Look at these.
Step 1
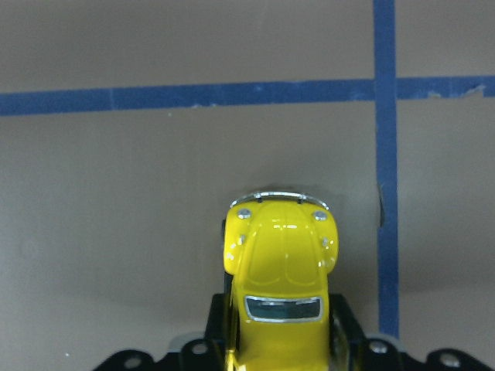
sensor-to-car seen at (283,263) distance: 13.0cm
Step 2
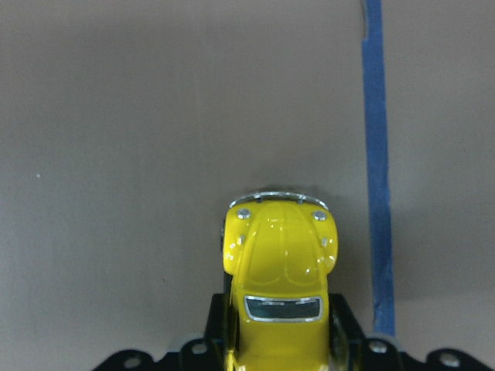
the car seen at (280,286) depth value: 13.2cm
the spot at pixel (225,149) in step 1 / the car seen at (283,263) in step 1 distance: 5.9cm
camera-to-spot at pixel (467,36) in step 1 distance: 16.3cm
